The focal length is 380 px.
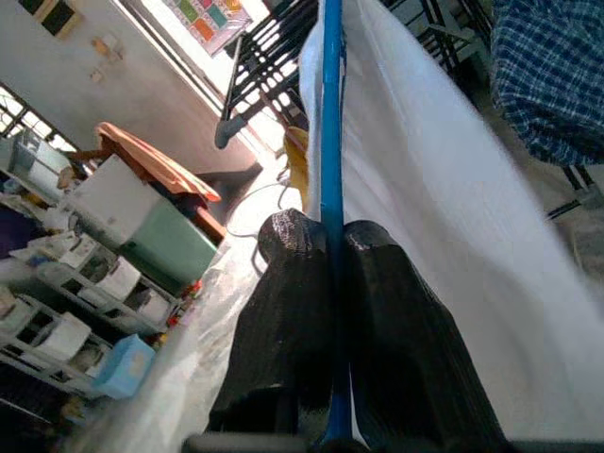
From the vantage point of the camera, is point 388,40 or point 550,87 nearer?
point 388,40

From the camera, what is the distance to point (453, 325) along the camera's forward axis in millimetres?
66

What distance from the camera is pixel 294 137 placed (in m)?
0.613

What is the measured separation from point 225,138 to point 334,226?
555 millimetres

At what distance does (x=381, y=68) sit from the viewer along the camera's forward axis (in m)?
0.163

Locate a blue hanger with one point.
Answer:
[331, 123]

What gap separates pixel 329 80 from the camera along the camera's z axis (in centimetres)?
11.6

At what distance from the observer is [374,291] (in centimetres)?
6.6

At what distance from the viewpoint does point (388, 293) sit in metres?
0.065

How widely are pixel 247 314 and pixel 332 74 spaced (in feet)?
0.269

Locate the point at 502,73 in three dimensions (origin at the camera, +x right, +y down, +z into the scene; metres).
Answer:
(0.244, -0.181, 0.461)

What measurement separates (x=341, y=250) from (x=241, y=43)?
1.083m

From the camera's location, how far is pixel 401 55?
164mm

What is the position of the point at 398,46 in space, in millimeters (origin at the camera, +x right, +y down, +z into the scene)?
(42, -76, 164)

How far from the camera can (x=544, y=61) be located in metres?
0.445

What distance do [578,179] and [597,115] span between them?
620 millimetres

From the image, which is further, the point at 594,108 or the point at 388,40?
the point at 594,108
